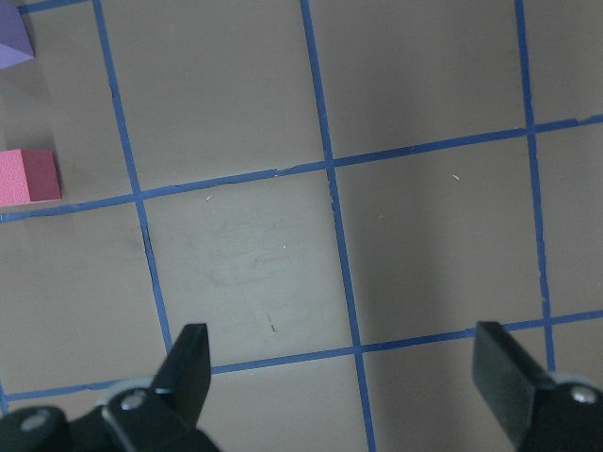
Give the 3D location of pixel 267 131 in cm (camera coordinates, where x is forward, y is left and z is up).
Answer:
(52.9, 5.1, 11.2)

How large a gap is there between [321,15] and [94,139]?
1.016 feet

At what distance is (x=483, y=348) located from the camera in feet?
0.444

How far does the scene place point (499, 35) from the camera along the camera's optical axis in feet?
1.659

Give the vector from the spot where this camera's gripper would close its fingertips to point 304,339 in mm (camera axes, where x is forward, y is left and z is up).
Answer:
(405, 17, -109)

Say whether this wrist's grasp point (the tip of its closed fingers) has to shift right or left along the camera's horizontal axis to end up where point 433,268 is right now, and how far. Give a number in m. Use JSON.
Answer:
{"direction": "right", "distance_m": 0.143}

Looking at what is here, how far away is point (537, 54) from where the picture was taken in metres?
0.508

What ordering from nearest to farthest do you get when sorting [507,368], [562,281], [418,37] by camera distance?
[507,368] → [418,37] → [562,281]

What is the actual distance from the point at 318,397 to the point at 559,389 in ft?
1.672

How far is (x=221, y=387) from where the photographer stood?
22.71 inches

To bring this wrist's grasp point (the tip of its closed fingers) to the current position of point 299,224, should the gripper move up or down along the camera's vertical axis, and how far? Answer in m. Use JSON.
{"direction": "up", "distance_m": 0.038}

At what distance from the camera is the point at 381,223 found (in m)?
0.541

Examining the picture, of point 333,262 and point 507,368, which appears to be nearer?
point 507,368

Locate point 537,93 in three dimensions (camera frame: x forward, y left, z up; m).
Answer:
(0.514, -0.266, 0.153)

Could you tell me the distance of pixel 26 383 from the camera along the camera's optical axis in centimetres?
58.4

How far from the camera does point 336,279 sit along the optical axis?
0.552 m

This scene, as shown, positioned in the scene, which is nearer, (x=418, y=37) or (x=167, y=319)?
(x=418, y=37)

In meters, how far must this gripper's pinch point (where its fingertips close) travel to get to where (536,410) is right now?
0.070

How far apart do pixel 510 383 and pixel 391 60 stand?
462 millimetres

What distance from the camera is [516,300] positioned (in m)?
0.549

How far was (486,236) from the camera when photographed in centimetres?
53.9

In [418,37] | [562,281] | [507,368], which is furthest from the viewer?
[562,281]

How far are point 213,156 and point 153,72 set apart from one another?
4.78 inches

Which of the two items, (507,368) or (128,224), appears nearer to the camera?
(507,368)

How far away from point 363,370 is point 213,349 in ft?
0.640

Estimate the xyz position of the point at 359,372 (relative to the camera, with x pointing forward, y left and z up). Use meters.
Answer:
(0.568, -0.064, -0.191)

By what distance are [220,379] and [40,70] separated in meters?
0.441
